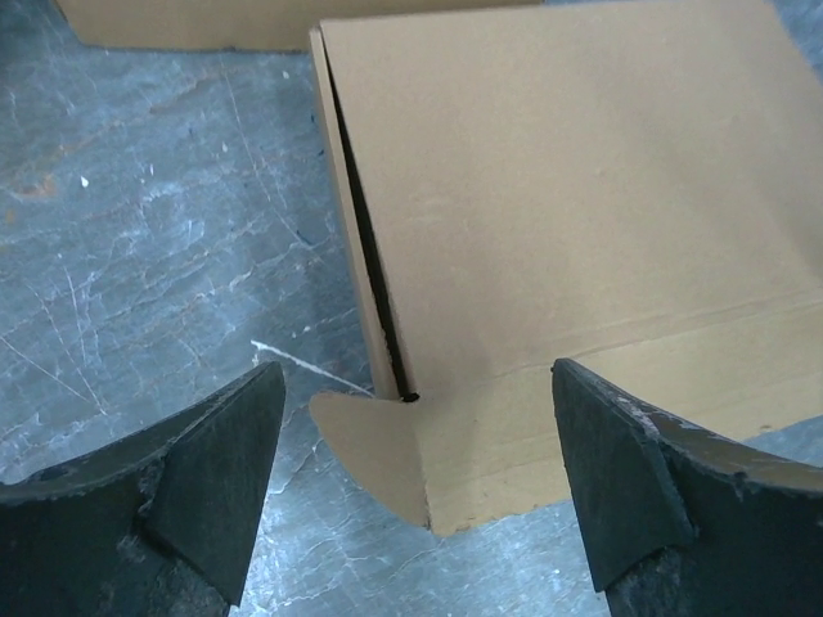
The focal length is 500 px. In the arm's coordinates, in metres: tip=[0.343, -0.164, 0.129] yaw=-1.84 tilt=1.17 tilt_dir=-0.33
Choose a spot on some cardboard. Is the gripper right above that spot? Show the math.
Cardboard: at (584, 183)
Going straight down, the gripper lands at: (395, 390)
Offset right in the picture: about 0.081 m
Offset up in the picture: about 0.091 m
Picture right, in the arm's axes = (cos(yaw), sin(yaw)) = (cos(-1.84), sin(-1.84)) = (-0.266, -0.964)
Picture up, in the arm's axes = (-sin(yaw), cos(yaw)) = (0.964, -0.266)
Move = offset right * picture right + offset up * picture up = 0.081 * (-0.266, -0.964) + 0.091 * (0.964, -0.266) = (0.066, -0.102) m
Goal = tip + move = (0.343, -0.164) + (0.066, -0.102) = (0.409, -0.266) m
Distance to move = sqrt(0.066^2 + (-0.102)^2) = 0.121 m
Lined up (within 0.02 m)? 0.121 >= 0.02, so no
